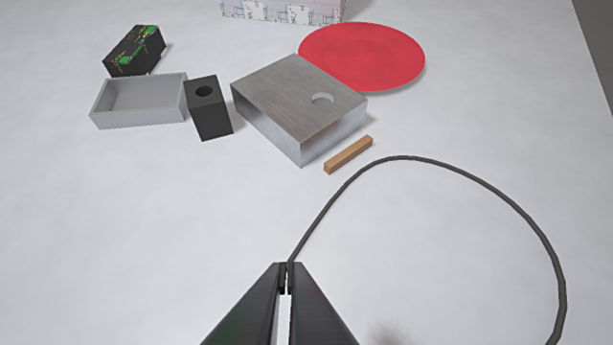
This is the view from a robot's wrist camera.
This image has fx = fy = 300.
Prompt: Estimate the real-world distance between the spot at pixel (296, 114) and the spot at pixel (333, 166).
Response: Around 83 millimeters.

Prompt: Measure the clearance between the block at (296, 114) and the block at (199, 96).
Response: Around 13 millimeters.

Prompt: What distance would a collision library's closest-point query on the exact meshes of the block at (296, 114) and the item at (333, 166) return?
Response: Around 21 millimeters.

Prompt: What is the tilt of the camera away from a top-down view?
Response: Around 38 deg.

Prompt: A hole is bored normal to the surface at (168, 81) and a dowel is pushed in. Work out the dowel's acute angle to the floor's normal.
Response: Around 90 deg.

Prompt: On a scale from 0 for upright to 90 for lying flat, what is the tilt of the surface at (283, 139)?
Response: Around 0 deg.

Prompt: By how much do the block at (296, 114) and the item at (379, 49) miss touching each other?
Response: Around 13 millimeters.

